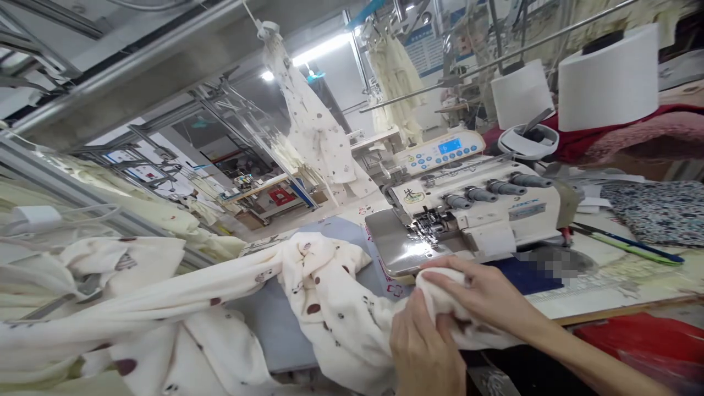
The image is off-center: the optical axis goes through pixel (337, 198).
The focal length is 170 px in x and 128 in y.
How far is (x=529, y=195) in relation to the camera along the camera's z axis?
0.278 metres

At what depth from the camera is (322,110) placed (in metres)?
0.914

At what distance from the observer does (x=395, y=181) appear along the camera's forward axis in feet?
0.908

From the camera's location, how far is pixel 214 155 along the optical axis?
25.471 feet

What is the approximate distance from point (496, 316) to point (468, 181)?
0.746 ft

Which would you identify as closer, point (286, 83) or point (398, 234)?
point (398, 234)

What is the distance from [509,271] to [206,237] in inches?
38.80

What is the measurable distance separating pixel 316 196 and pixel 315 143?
5.655 ft

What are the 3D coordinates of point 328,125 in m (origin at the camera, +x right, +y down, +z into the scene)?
(-0.051, -0.532, 0.949)

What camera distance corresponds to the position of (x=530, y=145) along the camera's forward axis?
27.6 cm

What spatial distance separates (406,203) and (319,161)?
927 millimetres

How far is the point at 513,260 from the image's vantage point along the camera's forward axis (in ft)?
1.061

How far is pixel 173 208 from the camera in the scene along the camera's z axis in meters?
0.695

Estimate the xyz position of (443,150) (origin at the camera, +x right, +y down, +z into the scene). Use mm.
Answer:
(197, -119, 322)

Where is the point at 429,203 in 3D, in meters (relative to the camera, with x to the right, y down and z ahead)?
(0.152, 0.010, 0.285)

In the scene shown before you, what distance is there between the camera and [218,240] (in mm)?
809

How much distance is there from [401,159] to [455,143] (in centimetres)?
9.9

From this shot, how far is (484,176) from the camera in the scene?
273 mm

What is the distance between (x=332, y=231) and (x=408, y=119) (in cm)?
137.6
